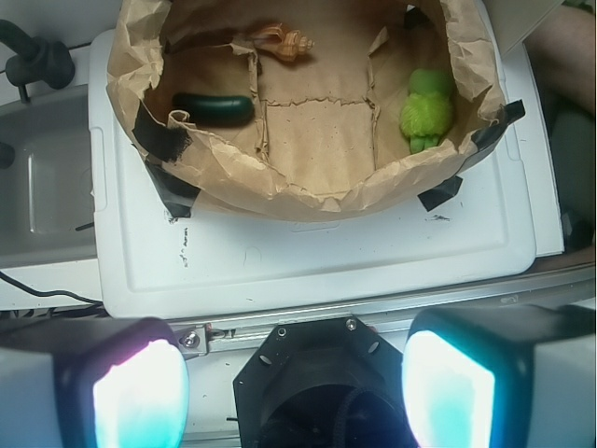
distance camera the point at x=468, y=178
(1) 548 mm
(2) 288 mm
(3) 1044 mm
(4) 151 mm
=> (2) 288 mm
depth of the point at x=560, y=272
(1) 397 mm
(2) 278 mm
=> (2) 278 mm
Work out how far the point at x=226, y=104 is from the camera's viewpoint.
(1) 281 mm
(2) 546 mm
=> (1) 281 mm
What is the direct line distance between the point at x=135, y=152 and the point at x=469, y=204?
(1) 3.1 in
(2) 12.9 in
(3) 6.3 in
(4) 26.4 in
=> (2) 12.9 in
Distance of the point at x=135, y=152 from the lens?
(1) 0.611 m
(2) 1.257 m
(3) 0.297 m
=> (3) 0.297 m
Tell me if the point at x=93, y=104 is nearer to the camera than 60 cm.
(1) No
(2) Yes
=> (2) Yes
